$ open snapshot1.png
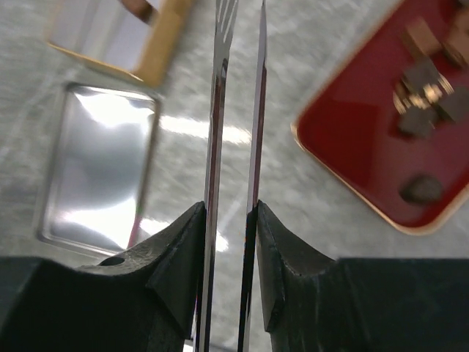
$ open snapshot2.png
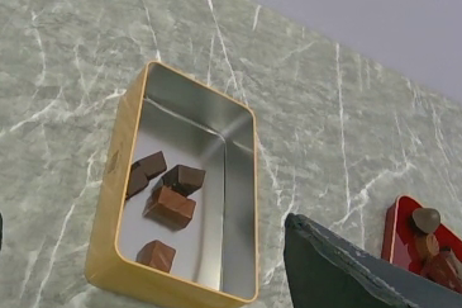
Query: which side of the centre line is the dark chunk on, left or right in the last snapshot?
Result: Left
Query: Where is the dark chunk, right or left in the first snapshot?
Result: Right
